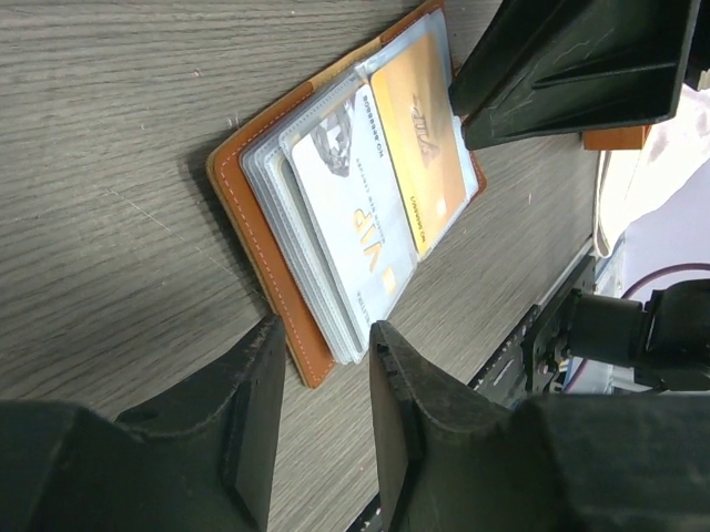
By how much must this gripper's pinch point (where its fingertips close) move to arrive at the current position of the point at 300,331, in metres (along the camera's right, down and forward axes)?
(-0.010, 0.005, 0.023)

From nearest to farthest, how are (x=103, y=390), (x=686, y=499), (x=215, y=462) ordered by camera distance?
(x=686, y=499) → (x=215, y=462) → (x=103, y=390)

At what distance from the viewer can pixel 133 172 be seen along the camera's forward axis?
12.4 cm

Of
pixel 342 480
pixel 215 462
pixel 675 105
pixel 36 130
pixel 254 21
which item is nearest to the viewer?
pixel 215 462

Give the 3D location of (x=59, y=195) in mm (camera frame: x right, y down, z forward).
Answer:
(-71, -17, 110)

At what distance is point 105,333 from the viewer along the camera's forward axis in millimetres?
124

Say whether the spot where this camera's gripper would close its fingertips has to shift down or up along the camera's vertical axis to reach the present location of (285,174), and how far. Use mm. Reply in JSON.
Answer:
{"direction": "up", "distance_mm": 46}

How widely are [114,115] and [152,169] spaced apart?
1.6cm

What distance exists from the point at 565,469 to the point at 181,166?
0.128m

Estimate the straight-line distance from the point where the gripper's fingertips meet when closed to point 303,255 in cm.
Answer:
2.5

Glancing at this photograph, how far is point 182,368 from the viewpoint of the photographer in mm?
145

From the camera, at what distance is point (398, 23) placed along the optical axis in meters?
0.201

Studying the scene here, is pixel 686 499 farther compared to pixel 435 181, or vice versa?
pixel 435 181

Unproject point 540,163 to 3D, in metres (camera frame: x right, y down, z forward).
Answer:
(0.145, -0.081, 0.383)

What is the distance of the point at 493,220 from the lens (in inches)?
12.62

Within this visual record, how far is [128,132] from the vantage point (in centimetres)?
12.2

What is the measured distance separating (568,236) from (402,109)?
337 millimetres

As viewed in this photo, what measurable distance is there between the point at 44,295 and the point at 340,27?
137mm

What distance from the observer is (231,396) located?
83 mm

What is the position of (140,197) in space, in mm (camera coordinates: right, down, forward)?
(-58, -18, 127)

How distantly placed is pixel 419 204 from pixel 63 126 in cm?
14.6

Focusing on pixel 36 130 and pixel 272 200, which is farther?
pixel 272 200

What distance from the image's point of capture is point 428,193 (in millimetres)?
223

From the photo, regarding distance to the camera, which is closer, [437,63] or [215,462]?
[215,462]

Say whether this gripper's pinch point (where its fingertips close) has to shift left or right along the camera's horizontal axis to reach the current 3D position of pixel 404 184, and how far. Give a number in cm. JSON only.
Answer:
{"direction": "right", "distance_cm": 3.0}

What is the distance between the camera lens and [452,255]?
0.919 feet

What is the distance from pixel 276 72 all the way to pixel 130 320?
0.092m
